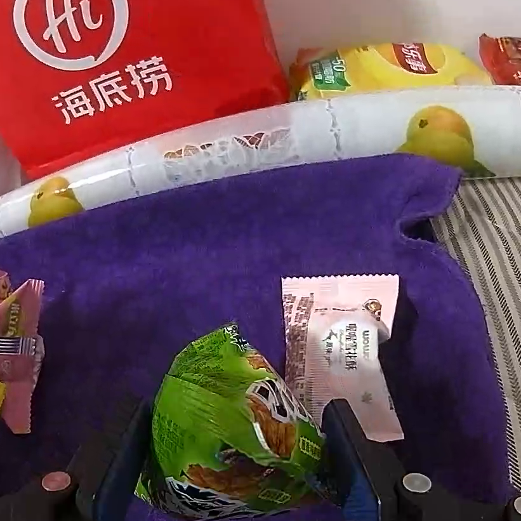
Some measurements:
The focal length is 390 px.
Splitting the image with a vertical line between the green packet at (x=230, y=433) and the pale sachet at (x=337, y=357), is the pale sachet at (x=337, y=357) in the left or right part?
Answer: right
After rotating the image a quarter turn to the right, would the pale sachet at (x=337, y=357) sit above or below the green packet at (x=230, y=433)?
Answer: below
